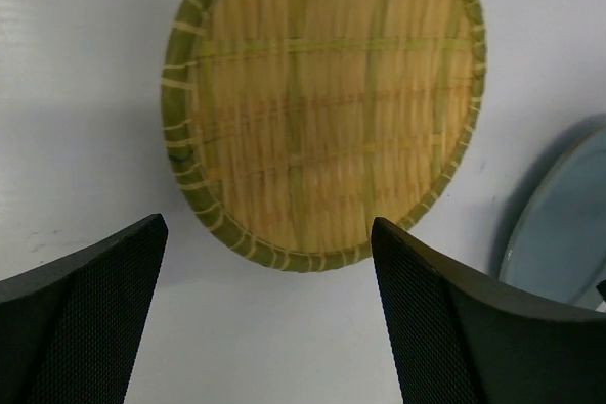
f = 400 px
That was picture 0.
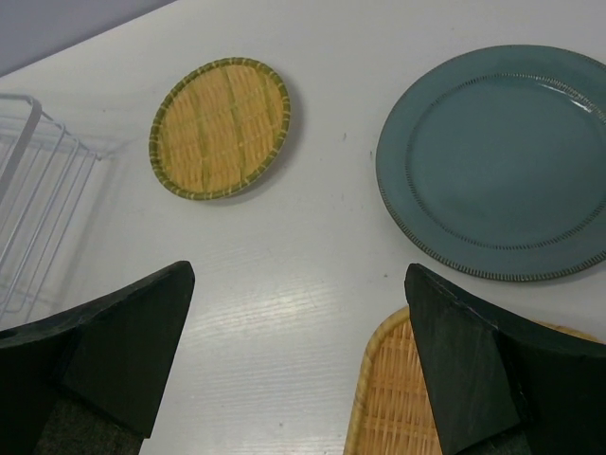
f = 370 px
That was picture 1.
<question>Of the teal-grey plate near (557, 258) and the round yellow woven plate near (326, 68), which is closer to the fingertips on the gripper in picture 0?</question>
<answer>the round yellow woven plate</answer>
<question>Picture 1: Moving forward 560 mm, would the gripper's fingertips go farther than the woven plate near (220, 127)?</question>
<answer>yes</answer>
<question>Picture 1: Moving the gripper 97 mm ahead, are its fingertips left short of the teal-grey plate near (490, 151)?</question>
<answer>yes</answer>
